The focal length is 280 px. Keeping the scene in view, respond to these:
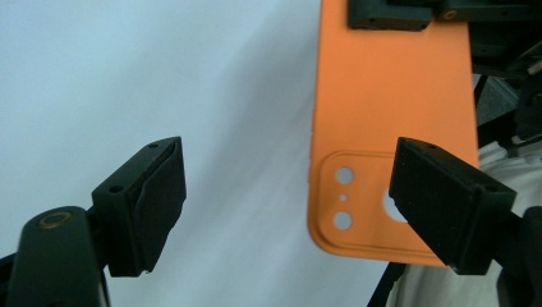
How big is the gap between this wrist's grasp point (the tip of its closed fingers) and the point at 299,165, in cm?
12.1

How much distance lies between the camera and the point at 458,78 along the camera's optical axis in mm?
134

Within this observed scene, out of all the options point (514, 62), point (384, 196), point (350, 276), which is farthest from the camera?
point (350, 276)

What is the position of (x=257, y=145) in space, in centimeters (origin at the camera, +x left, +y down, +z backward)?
(1.1, -0.7, -22.6)

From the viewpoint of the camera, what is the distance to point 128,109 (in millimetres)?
206

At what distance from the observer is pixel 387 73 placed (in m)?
0.136

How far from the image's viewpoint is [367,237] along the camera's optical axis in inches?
4.68

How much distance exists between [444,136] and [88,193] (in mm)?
221

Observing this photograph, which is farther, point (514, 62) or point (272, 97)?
point (272, 97)

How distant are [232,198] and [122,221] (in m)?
0.155

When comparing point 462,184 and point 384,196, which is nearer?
point 462,184

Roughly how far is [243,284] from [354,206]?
0.425 feet

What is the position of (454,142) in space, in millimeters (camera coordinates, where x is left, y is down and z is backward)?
(-84, -5, -127)

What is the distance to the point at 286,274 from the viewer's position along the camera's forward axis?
218 millimetres

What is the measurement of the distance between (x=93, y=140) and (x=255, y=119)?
119 millimetres

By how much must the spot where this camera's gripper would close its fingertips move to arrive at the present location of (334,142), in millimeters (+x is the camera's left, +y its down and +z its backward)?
(-20, -7, -18)

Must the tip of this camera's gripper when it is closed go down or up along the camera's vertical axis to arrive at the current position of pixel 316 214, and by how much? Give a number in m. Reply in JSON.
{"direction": "down", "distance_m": 0.025}

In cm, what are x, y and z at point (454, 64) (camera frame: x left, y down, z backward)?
(-9.0, -4.4, -13.6)

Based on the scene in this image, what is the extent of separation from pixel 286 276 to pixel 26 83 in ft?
0.773

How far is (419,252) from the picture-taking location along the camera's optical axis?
0.108m

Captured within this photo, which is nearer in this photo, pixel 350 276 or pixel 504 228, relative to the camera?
pixel 504 228

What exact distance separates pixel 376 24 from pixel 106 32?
193mm

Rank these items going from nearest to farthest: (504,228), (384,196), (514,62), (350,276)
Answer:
(504,228)
(384,196)
(514,62)
(350,276)

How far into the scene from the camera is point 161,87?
21.3cm

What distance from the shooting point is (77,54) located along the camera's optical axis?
0.202 metres

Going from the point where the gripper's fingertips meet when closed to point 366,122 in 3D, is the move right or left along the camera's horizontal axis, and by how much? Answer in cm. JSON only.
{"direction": "right", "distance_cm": 3.5}

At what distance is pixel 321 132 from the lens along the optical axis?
0.432 feet
